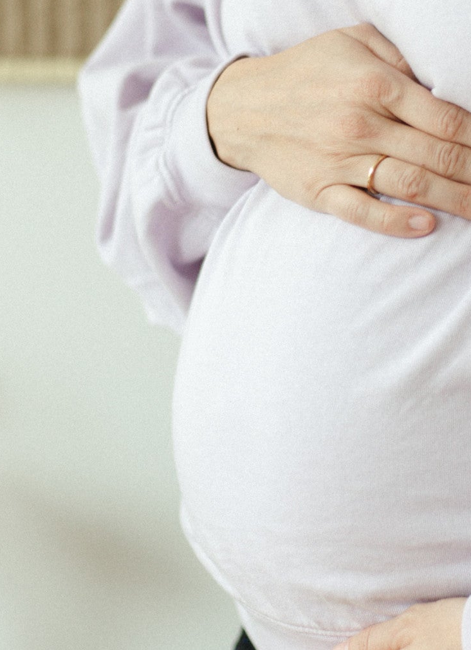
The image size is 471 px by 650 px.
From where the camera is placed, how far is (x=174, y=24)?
90 centimetres

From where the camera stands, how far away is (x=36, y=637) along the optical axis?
145 centimetres

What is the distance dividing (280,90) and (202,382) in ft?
0.61

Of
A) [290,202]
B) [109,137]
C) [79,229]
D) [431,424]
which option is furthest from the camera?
[79,229]

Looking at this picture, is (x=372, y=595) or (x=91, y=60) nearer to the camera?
(x=372, y=595)

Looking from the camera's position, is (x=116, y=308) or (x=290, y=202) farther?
(x=116, y=308)

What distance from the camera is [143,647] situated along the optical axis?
4.73ft

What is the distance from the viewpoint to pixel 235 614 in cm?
144

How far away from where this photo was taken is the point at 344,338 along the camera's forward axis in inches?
24.2

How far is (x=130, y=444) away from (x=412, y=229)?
2.84 ft

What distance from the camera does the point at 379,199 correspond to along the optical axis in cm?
64

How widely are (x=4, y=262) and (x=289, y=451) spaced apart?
856 millimetres

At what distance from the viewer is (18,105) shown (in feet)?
4.57

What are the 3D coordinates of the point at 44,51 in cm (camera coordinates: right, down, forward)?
(-22, -32, 134)

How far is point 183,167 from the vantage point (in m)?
0.80

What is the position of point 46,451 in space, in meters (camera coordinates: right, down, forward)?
(-0.23, 0.16, 1.43)

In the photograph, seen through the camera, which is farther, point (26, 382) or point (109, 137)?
point (26, 382)

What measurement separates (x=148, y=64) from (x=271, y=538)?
0.41 metres

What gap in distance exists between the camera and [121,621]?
1.44 metres

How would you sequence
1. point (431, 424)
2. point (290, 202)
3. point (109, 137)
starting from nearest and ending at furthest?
1. point (431, 424)
2. point (290, 202)
3. point (109, 137)

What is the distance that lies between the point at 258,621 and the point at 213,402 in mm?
162

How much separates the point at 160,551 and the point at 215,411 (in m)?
0.78

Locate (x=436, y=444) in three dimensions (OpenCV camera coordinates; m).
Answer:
(0.11, 0.06, 0.59)
